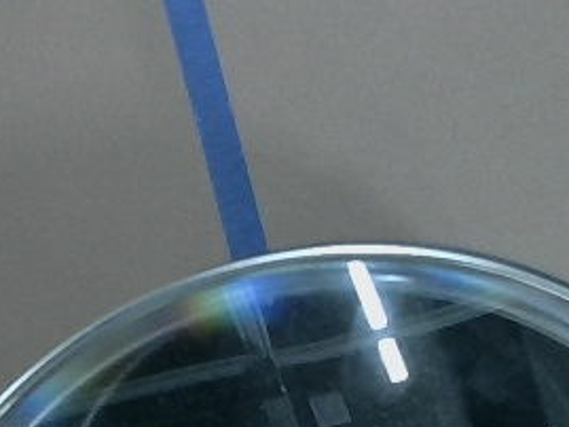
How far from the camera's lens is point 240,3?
0.850 feet

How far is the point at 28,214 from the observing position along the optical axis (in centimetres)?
25.6

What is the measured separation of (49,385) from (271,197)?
3.13 inches

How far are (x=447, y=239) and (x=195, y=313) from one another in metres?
0.079

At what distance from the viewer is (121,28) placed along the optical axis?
0.846 ft

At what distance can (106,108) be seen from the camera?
257mm

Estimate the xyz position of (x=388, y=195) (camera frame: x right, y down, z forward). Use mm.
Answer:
(27, -5, 259)

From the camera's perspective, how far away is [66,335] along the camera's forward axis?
256mm

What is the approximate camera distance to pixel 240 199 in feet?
0.847

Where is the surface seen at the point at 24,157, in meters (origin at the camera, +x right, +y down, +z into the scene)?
(-0.067, -0.014, 0.256)

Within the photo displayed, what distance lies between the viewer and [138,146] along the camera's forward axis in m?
0.257

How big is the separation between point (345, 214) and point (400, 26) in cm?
5.1

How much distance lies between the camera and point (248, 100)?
25.9cm

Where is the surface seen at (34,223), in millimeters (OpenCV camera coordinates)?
(-64, 3, 256)

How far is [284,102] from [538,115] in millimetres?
67

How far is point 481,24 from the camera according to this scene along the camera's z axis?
0.261 meters

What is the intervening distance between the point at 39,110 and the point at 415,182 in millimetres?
99
